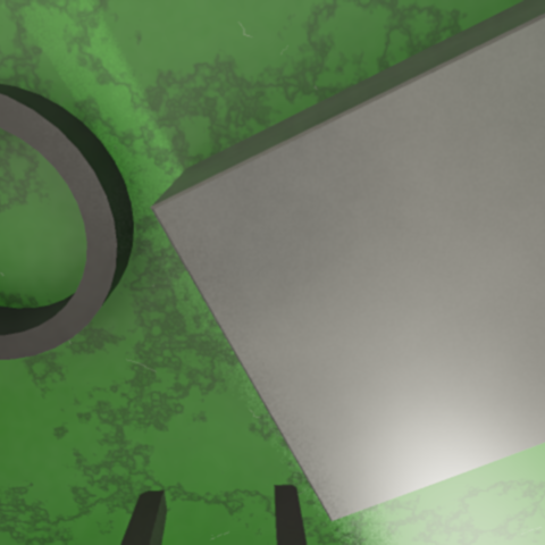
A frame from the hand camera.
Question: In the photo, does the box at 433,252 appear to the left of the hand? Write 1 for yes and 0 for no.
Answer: 0

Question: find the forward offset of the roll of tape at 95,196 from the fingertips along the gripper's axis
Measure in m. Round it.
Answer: 0.08 metres

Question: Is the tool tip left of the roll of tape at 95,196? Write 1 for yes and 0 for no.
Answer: 0

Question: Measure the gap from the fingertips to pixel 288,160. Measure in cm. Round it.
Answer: 8 centimetres

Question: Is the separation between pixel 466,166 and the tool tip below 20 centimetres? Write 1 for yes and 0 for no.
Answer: 1

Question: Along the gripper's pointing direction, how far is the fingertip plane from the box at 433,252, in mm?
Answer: 41 millimetres

